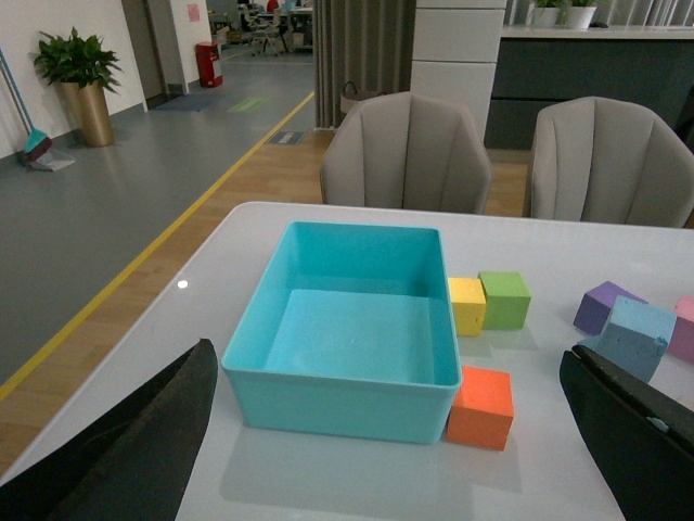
more distant: pixel (476, 304) or pixel (339, 172): pixel (339, 172)
pixel (468, 474) z-depth: 0.430 m
spatial distance pixel (339, 172) to pixel (468, 474): 0.754 m
closest to lens, pixel (550, 357) or pixel (390, 424): pixel (390, 424)
